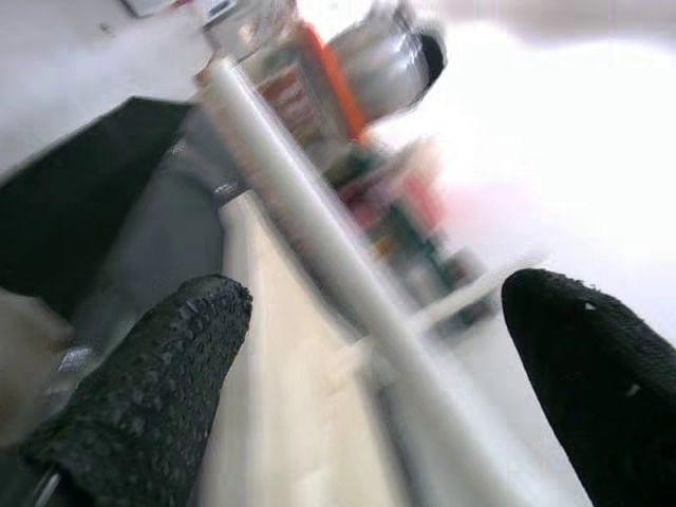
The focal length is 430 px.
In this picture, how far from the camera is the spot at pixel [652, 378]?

approximately 6 centimetres

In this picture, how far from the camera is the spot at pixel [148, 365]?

approximately 6 centimetres

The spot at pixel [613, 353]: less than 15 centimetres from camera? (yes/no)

yes

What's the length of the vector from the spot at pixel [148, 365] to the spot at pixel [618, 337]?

approximately 7 centimetres

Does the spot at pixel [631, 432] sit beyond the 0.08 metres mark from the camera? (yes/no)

no

